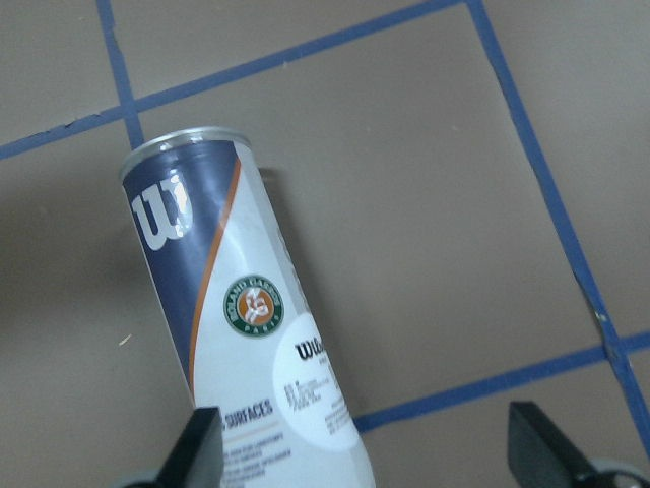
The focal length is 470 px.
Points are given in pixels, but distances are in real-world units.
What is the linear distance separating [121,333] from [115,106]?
15.0cm

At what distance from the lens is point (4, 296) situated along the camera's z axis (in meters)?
0.299

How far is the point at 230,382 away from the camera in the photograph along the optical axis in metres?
0.214

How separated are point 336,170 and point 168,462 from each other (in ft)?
0.708

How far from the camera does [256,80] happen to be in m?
0.311

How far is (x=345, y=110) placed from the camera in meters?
0.305

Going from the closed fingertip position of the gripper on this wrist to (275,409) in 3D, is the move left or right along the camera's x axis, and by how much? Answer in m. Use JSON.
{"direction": "left", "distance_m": 0.035}

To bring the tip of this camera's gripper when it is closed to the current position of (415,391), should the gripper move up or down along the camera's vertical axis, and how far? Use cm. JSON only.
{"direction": "down", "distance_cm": 2.8}

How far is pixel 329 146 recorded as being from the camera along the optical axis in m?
0.302

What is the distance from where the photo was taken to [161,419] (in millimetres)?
283

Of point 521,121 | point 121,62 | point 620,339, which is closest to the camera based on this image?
point 620,339

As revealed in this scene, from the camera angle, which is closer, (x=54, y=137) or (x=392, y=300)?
(x=392, y=300)

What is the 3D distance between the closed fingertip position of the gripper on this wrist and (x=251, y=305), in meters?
0.083

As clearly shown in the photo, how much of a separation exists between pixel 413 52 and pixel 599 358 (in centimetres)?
22.0

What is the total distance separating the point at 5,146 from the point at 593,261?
1.257 feet

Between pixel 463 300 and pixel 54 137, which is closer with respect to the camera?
pixel 463 300

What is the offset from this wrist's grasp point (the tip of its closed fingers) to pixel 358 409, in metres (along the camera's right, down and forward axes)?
(0.006, 0.038, 0.117)

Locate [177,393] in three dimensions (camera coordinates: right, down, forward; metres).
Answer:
(-0.090, 0.089, 0.284)

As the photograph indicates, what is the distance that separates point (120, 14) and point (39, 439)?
28.1 centimetres

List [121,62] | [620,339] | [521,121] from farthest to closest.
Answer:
[121,62]
[521,121]
[620,339]

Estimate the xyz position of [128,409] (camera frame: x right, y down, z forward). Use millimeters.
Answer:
(-120, 99, 285)

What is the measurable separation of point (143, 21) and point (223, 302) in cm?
22.0

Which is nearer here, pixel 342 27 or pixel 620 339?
pixel 620 339

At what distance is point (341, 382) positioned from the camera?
0.281 metres

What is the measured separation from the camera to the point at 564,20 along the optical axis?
30.4 cm

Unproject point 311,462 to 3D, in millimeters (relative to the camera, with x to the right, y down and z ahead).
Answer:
(-7, 96, 210)

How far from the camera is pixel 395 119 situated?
302 millimetres
